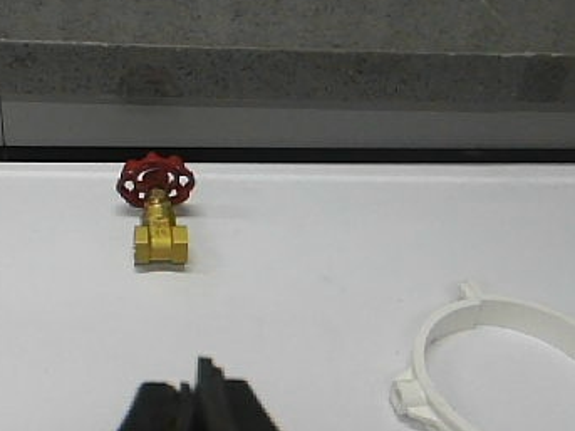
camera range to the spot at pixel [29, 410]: 16 in.
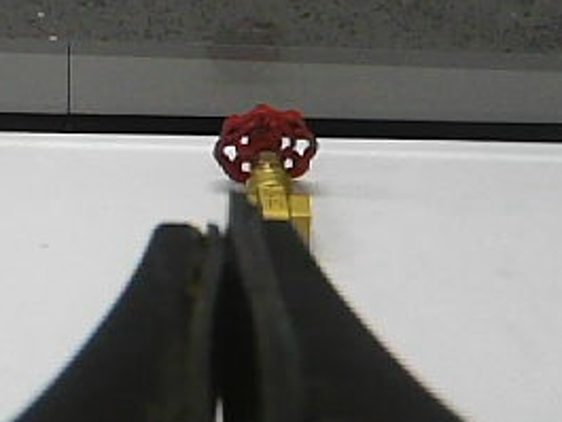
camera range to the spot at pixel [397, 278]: 19 in.
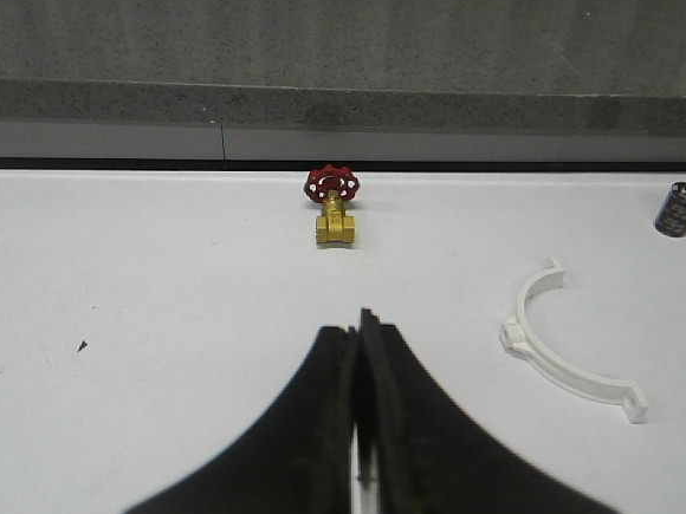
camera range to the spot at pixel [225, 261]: 20 in.
